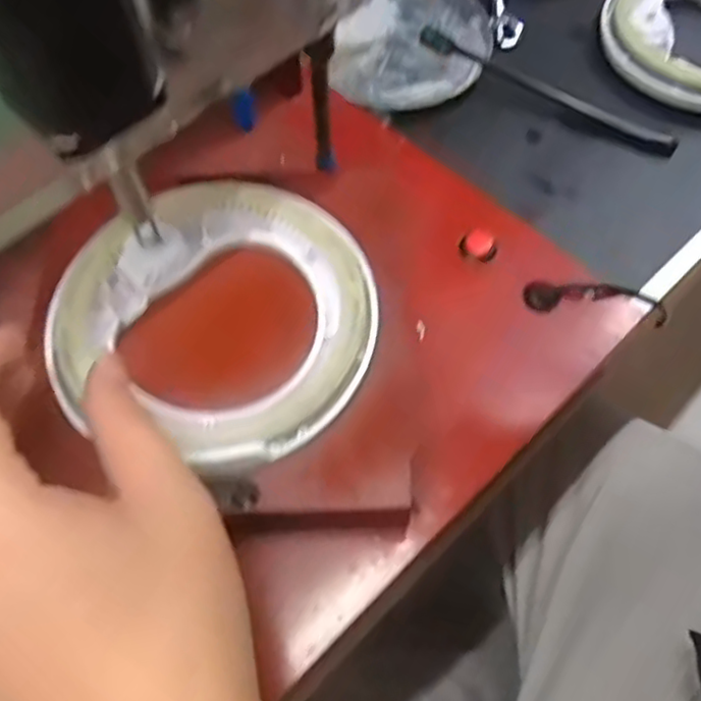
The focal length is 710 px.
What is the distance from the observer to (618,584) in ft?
1.635

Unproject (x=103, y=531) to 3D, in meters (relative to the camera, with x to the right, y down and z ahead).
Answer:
(-0.067, 0.049, 0.193)

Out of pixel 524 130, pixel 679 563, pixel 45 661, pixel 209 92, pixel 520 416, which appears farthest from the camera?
pixel 679 563

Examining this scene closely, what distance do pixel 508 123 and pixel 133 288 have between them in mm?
274

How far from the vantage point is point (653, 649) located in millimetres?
467

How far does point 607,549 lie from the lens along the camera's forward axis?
0.514m

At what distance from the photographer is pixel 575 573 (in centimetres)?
51.3

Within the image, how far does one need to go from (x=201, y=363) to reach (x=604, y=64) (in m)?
0.349

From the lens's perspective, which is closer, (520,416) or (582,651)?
(520,416)

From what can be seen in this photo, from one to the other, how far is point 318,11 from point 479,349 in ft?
0.531

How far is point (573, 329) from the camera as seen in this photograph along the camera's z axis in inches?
13.20

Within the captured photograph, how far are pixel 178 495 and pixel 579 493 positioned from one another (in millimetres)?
408

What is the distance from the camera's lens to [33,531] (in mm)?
179

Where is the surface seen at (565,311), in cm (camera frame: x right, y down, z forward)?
(10.3, -1.9, 33.7)

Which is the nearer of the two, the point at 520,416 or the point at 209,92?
the point at 209,92

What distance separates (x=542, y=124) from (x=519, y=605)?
1.143 feet

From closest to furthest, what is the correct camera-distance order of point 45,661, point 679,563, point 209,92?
1. point 45,661
2. point 209,92
3. point 679,563

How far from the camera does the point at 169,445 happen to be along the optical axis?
23.4 cm

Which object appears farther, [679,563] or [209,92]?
[679,563]

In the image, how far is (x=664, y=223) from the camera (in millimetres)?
440

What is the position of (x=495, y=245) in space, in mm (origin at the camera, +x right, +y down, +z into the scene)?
(72, -52, 348)

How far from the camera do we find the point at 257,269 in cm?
30.6

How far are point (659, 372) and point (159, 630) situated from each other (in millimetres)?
905
